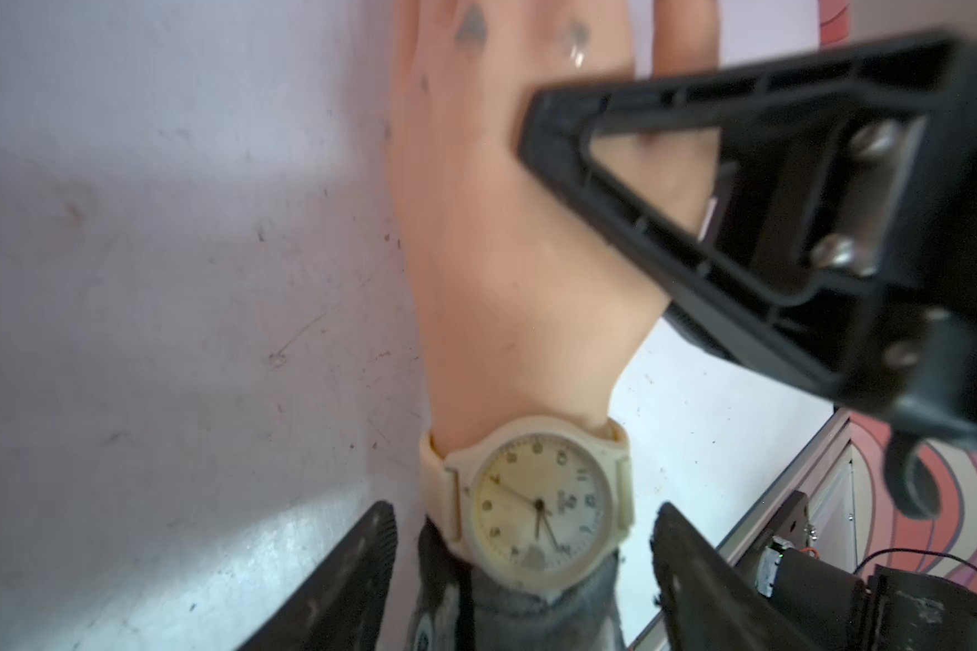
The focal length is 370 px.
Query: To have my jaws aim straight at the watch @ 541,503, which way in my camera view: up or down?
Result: up
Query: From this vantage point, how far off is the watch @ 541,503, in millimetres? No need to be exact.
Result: 88 mm
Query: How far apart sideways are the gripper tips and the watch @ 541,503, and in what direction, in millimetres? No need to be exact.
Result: 6 mm right
